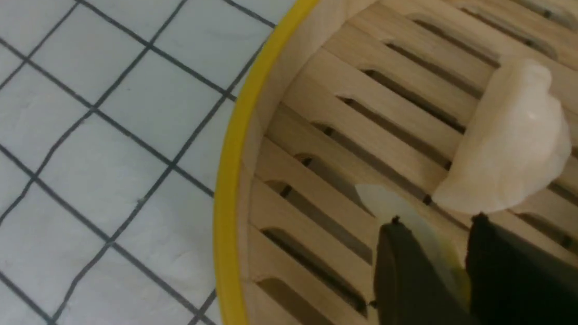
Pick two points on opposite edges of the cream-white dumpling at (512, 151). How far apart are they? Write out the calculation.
Actual size ≈ 4.8 cm
Edge pixels: (482, 212), (551, 75)
Size in pixels = √((551 − 482)² + (212 − 75)²) = 153 px
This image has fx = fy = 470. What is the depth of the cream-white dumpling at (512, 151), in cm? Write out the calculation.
Depth = focal length × actual size ÷ size in pixels = 470 × 4.8 ÷ 153 = 14.7 cm
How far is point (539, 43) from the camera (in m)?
0.184
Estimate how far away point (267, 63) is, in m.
0.145
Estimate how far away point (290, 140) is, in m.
0.176
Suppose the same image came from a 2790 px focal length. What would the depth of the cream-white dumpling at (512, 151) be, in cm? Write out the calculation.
Depth = focal length × actual size ÷ size in pixels = 2790 × 4.8 ÷ 153 = 87.5 cm
